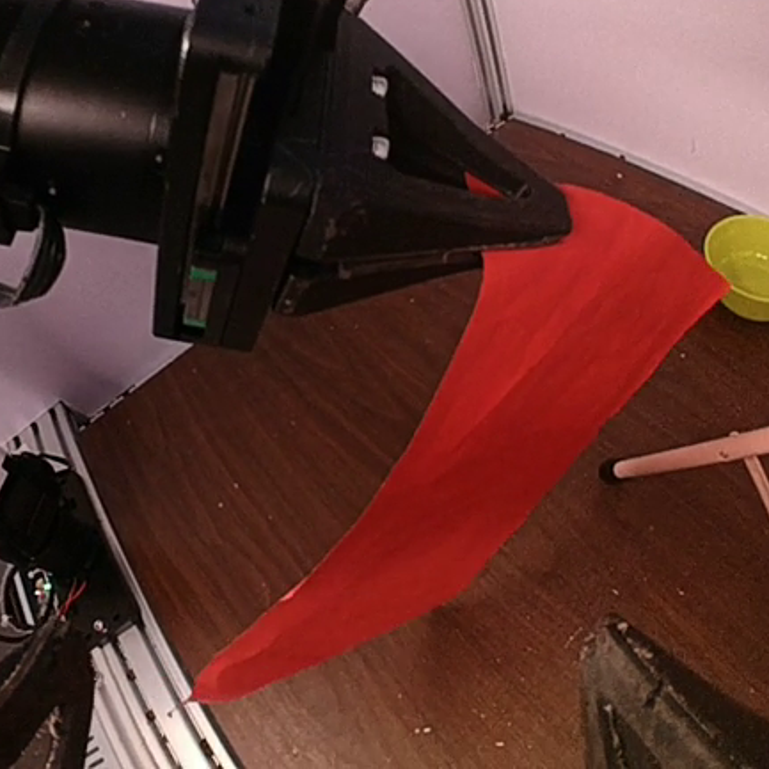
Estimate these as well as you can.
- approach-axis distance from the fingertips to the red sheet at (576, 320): 91 millimetres
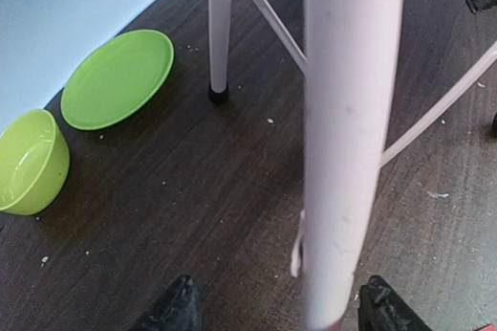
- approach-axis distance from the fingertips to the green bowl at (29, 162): 173 millimetres
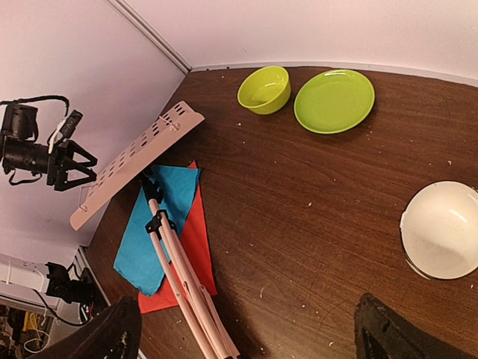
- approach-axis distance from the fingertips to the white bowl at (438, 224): 139 millimetres
